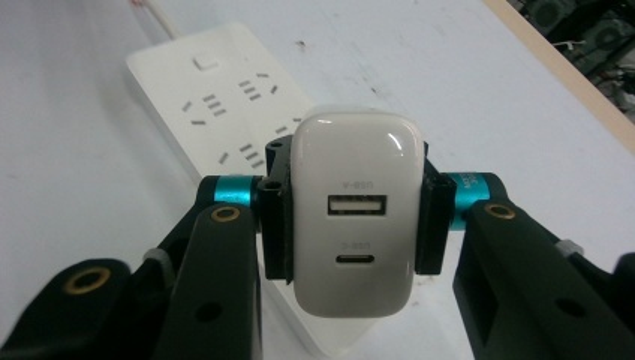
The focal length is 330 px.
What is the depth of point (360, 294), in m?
0.085
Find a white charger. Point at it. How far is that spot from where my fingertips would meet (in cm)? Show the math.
Where the fingertips would meet: at (342, 198), depth ≈ 11.2 cm
White charger: at (358, 153), depth ≈ 7.7 cm
Forward = object depth - fingertip depth = 7.7 - 11.2 = -3.5 cm
Right of the fingertips ≈ 0.1 cm
Down from the fingertips ≈ -1.3 cm
Straight-line distance = sqrt(forward^2 + right^2 + down^2) = sqrt((-3.5)^2 + 0.1^2 + (-1.3)^2) = 3.7 cm
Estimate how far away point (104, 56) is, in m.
0.235
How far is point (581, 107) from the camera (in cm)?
32.1
